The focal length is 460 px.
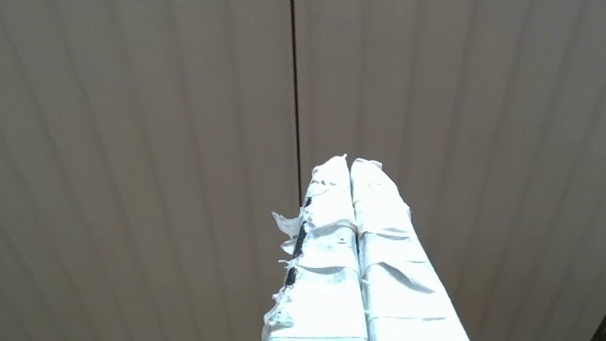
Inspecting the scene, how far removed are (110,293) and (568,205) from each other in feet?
1.799

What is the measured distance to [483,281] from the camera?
573 mm

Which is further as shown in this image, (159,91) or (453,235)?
(453,235)

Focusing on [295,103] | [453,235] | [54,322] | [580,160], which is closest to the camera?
[295,103]

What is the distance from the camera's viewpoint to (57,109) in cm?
42.6

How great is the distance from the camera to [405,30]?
39.4 cm

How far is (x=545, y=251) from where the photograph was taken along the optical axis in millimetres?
546

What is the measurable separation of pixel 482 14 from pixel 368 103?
0.386 feet

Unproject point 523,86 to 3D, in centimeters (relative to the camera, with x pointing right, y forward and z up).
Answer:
(20.2, 42.6, 7.6)

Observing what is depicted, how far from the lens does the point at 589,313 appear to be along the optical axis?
2.020 ft

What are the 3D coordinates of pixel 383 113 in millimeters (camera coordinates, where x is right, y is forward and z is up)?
(76, 436, 53)

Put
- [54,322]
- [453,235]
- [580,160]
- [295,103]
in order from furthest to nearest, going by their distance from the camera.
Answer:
[54,322] → [453,235] → [580,160] → [295,103]

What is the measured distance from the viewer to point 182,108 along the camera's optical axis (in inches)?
16.83

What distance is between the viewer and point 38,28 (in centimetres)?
38.5

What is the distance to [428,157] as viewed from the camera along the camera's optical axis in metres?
0.466

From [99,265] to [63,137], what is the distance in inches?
6.81

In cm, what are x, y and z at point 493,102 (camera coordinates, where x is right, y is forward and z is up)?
(17.8, 43.4, 6.3)

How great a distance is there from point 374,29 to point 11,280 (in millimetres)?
508

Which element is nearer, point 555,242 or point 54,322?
point 555,242

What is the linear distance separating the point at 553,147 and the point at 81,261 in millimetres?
530

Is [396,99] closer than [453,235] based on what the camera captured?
Yes

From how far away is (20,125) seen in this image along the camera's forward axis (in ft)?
1.424

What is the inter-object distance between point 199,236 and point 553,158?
38.5 cm
